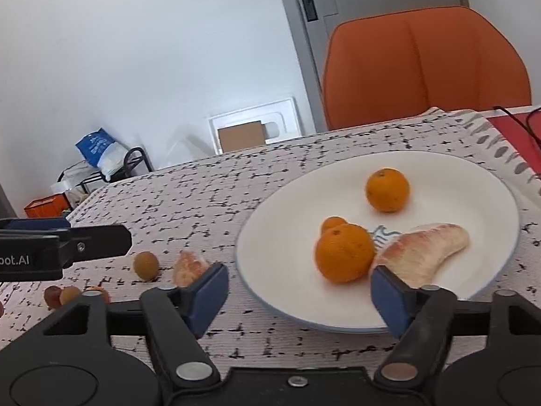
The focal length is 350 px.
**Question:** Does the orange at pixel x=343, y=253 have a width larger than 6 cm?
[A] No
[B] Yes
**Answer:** A

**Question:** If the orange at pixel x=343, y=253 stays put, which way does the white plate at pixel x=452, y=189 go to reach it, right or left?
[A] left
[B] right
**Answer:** A

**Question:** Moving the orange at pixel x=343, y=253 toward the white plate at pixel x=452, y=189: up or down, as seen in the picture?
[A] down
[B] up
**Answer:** B

